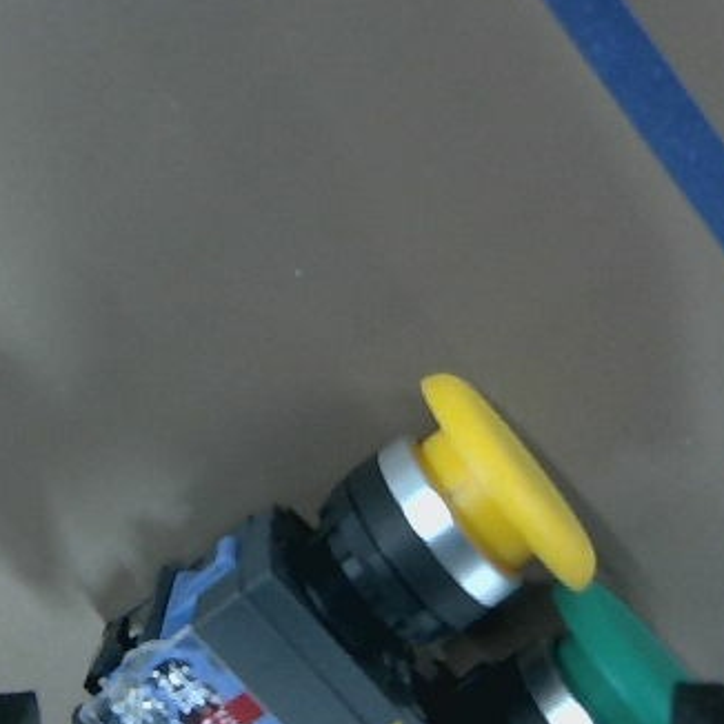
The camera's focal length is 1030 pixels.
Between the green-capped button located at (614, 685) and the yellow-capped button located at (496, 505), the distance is 3.5 cm.
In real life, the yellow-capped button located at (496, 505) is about 3.7 cm long.
